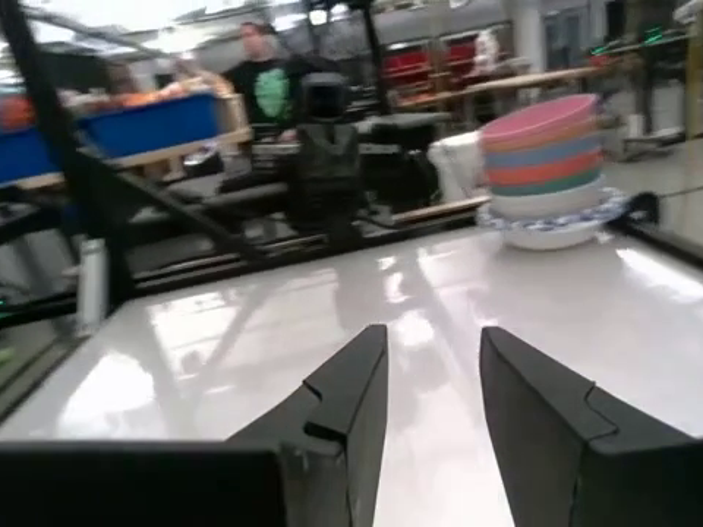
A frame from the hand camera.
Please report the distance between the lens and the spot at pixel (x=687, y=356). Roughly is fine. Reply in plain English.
In camera coordinates, the spot at pixel (x=687, y=356) has a depth of 14 in.
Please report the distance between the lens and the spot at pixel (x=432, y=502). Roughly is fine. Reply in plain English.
In camera coordinates, the spot at pixel (x=432, y=502) has a depth of 12 in.
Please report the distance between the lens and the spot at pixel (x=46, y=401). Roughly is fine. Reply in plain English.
In camera coordinates, the spot at pixel (x=46, y=401) has a depth of 22 in.
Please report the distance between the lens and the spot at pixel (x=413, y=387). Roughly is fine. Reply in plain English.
In camera coordinates, the spot at pixel (x=413, y=387) has a depth of 16 in.
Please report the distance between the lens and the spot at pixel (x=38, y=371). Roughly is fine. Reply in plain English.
In camera coordinates, the spot at pixel (x=38, y=371) has a depth of 25 in.
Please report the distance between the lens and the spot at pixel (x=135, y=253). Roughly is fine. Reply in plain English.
In camera coordinates, the spot at pixel (x=135, y=253) has a depth of 34 in.
